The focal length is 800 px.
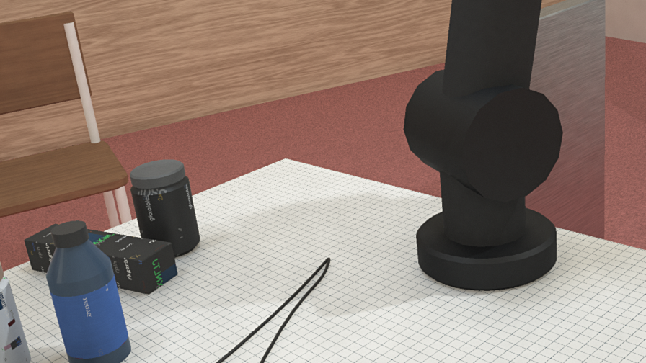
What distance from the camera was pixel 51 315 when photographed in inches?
32.89

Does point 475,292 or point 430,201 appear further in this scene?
point 430,201

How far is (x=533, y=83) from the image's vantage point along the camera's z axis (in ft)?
6.455

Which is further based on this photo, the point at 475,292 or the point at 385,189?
the point at 385,189

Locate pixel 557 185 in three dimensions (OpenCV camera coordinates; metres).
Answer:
(0.625, 0.011, 2.133)

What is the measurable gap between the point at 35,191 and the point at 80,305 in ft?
4.762

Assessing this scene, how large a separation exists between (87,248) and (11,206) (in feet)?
4.599

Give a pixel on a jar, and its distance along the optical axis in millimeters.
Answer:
(165,204), 903 millimeters

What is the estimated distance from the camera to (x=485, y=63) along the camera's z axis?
72.8 centimetres

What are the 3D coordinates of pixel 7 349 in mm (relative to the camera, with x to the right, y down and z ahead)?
(-280, 149, 710)

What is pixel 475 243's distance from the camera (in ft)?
2.585

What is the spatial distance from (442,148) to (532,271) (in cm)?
15.0

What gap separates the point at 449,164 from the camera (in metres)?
0.751

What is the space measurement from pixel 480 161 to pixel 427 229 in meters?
0.136

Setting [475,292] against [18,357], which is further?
[475,292]

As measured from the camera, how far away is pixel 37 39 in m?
2.274

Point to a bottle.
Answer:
(86,298)

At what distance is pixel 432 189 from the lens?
2970mm

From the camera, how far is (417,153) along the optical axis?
818mm
